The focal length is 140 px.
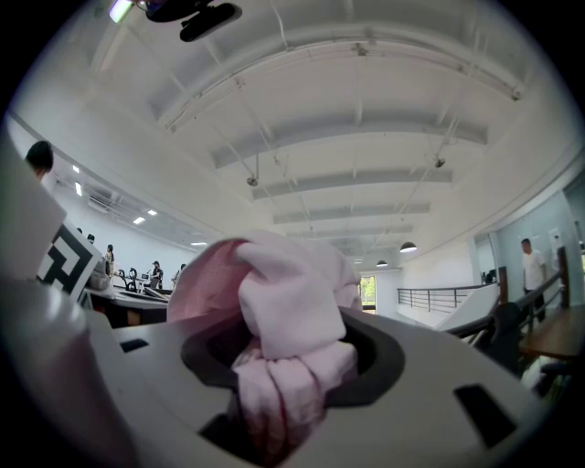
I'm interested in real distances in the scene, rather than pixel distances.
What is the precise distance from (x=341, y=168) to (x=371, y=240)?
156.48 inches

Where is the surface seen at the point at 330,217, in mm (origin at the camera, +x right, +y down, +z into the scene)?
(1185, -634, 4500)

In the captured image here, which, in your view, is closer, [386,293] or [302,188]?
[302,188]

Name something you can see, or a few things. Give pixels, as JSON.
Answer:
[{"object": "pink cloth", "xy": [285, 298]}]

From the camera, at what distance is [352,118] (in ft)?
5.566

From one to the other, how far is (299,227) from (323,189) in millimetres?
2231

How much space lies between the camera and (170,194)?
1701 mm

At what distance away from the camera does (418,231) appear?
4248 mm

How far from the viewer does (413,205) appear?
364.3 cm

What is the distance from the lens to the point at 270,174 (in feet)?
10.134

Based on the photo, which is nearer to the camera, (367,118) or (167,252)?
(367,118)

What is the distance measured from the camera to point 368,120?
1.668 meters

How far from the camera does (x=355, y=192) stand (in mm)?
3531

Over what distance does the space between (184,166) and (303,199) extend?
3070mm

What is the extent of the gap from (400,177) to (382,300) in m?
5.469

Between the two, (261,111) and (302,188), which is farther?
(302,188)

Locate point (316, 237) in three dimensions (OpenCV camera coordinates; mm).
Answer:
(911, 50, 5725)

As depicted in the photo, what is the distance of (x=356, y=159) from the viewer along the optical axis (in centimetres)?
248.6
